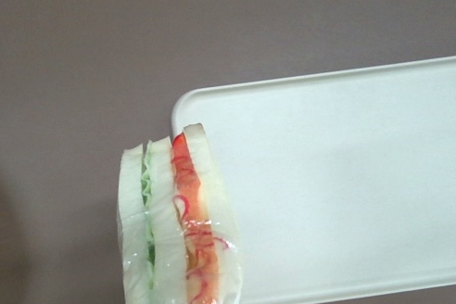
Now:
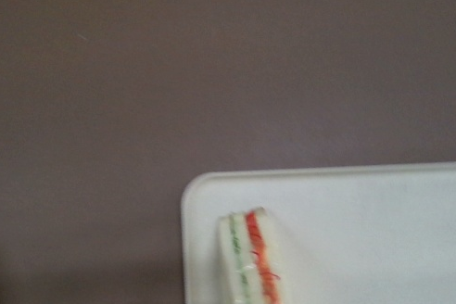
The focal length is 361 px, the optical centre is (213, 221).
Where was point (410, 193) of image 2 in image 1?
[378, 93]
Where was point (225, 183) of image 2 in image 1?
[210, 98]
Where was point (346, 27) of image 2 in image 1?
out of view
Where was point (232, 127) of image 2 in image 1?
[211, 44]
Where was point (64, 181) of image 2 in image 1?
[62, 110]
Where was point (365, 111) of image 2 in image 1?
[334, 18]
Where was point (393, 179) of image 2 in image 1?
[362, 81]
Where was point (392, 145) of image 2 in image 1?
[360, 48]
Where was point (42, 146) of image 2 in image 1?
[37, 79]
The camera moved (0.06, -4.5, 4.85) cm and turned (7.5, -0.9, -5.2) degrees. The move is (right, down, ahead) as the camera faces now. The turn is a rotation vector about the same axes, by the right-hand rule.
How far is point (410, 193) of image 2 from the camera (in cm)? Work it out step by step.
Match in image 1: (378, 93)
Lens distortion: small
Corrected for the turn = (378, 93) rotated by (-7.5, 0.9, 5.2) degrees = (388, 158)
Parallax in y = 158 - 193 = -35 px
Pixels from centre = 158 - 221 = -63 px
Depth = (focal length * move down - pixels from centre * move ahead) / parallax = (361 * (-4.5) - (-63) * 4.85) / (-35) = (-1624.5 - (-305.55)) / (-35) = -1318.95 / (-35) = 37.7 cm
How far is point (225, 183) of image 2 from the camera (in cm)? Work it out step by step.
Match in image 1: (210, 98)
Lens distortion: small
Corrected for the turn = (210, 98) rotated by (-7.5, 0.9, 5.2) degrees = (224, 149)
Parallax in y = 149 - 183 = -34 px
Pixels from centre = 149 - 221 = -72 px
Depth = (focal length * move down - pixels from centre * move ahead) / parallax = (361 * (-4.5) - (-72) * 4.85) / (-34) = (-1624.5 - (-349.2)) / (-34) = -1275.3 / (-34) = 37.5 cm
